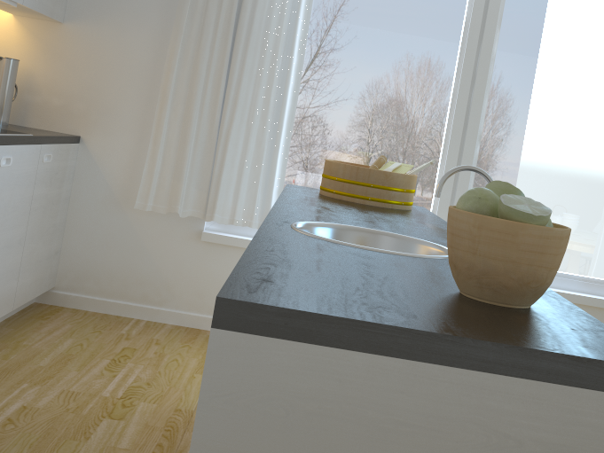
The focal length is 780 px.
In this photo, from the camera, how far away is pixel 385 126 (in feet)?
14.6

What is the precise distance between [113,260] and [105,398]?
1342 mm

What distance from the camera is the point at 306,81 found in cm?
444

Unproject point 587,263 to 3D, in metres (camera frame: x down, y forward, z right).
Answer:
(0.22, 4.53, 1.66)

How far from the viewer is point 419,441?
1021 mm

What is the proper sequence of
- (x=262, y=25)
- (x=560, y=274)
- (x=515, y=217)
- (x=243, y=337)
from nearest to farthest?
1. (x=243, y=337)
2. (x=515, y=217)
3. (x=262, y=25)
4. (x=560, y=274)

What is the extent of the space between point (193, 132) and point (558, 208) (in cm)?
213

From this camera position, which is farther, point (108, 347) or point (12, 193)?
point (108, 347)

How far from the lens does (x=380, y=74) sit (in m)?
4.43

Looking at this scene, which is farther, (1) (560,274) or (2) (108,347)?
(1) (560,274)

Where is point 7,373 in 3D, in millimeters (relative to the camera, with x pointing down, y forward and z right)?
(593, 3361, -1198)

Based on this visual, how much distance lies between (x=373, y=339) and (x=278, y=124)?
337 centimetres

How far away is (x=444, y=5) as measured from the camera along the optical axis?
438 centimetres

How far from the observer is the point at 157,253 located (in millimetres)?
4473

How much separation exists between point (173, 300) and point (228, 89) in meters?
1.22

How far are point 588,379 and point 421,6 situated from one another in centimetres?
368

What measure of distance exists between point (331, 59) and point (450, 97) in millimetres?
720

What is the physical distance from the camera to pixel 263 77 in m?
4.25

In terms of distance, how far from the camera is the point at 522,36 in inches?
173

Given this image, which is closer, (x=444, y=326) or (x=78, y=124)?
(x=444, y=326)

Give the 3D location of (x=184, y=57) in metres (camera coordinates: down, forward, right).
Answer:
(-0.93, 4.29, -0.64)

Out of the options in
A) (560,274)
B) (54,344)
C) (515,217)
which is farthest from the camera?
(560,274)

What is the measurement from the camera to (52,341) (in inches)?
152
